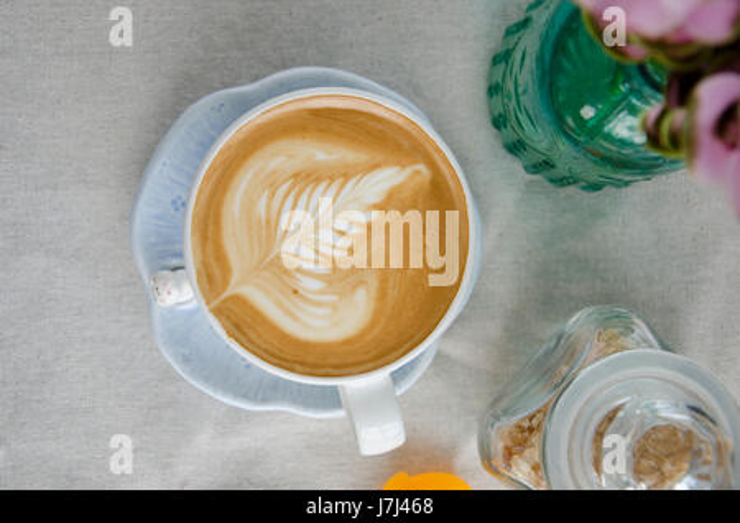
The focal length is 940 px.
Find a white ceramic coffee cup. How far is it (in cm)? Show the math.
Location: (362, 387)
Endpoints: (247, 114), (402, 443)
Span in the image = sqrt((402 - 247)**2 + (443 - 114)**2) = 364 px
Actual span ~ 13.4 cm
Depth = focal length * actual span / span in the image = 940 * 13.4 / 364 = 34.6 cm
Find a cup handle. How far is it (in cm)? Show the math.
Location: (374, 415)
Endpoints: (362, 380), (387, 451)
Span in the image = sqrt((387 - 362)**2 + (451 - 380)**2) = 75 px
Actual span ~ 2.7 cm
Depth = focal length * actual span / span in the image = 940 * 2.7 / 75 = 33.8 cm
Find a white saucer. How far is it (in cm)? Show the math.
Location: (168, 252)
Endpoints: (211, 94), (240, 407)
Span in the image = sqrt((240 - 211)**2 + (407 - 94)**2) = 314 px
Actual span ~ 12.9 cm
Depth = focal length * actual span / span in the image = 940 * 12.9 / 314 = 38.6 cm
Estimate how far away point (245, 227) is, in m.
0.353
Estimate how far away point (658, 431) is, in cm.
35.0
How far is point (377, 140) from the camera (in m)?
0.352
